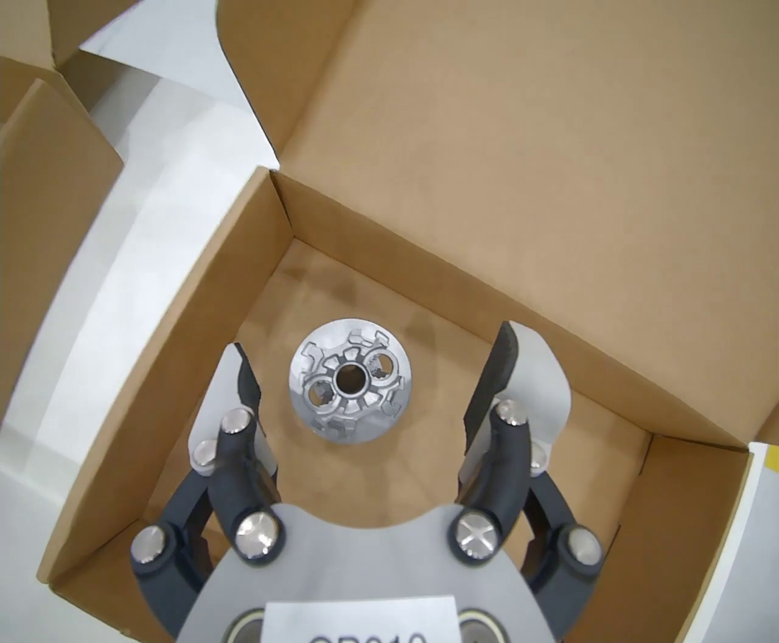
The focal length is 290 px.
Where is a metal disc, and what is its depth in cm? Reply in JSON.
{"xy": [316, 373], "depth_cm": 13.3}
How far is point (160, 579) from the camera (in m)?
0.059
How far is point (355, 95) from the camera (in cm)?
12.6
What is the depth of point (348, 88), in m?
0.125
